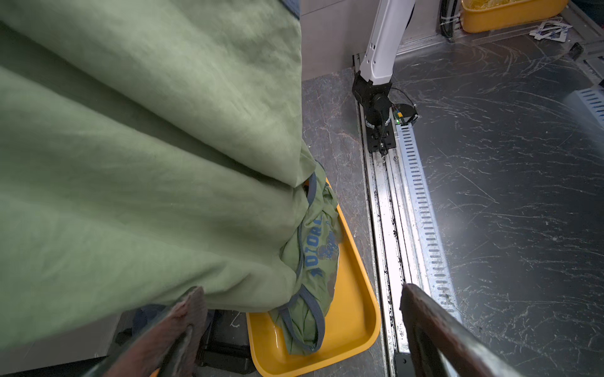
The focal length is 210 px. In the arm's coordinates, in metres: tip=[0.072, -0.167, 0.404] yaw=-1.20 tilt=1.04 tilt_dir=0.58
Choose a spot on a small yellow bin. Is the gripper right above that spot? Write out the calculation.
Small yellow bin: pixel (353, 319)
Spot straight below the gripper: (367, 310)
Gap right in the picture ≈ -0.030 m
Gap up in the picture ≈ -0.015 m
Picture right, in the arm's axes = (cos(yaw), sin(yaw)) = (cos(-1.20), sin(-1.20)) = (0.362, -0.932)
Picture up, in the arm's axes = (-sin(yaw), cos(yaw)) = (0.932, 0.362)
Move = gap right × picture right + gap up × picture up = -0.030 × (0.362, -0.932) + (-0.015) × (0.932, 0.362) = (-0.025, 0.023) m
Target = tip + move = (0.072, -0.167) + (-0.025, 0.023) = (0.047, -0.144) m
Length of the move = √((-0.025)² + 0.023²) = 0.034 m
Lined up (within 0.02 m)? 0.034 ≥ 0.02, so no
